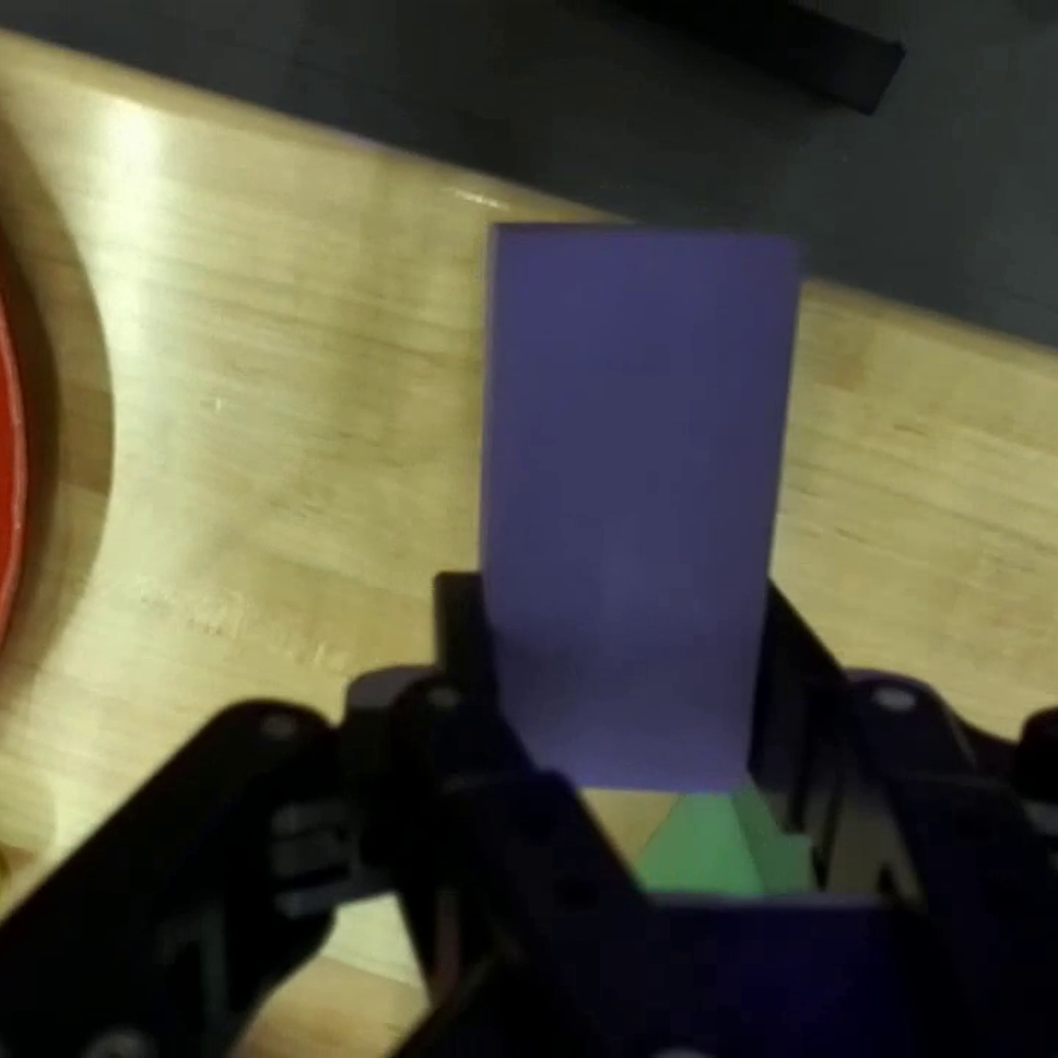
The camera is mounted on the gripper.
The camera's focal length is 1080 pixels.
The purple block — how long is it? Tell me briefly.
7.3 cm or so.
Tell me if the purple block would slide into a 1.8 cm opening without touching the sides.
No
